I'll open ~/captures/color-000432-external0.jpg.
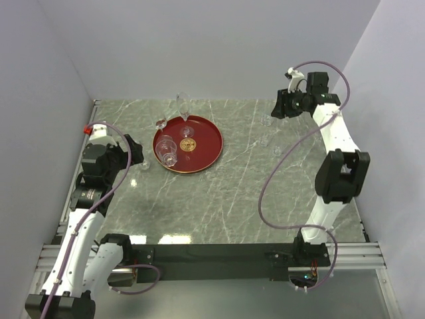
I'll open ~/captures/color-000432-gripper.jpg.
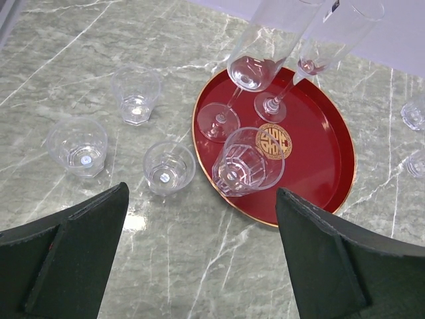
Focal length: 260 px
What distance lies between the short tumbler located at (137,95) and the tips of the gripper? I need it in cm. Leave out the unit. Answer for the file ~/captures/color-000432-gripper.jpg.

31.1

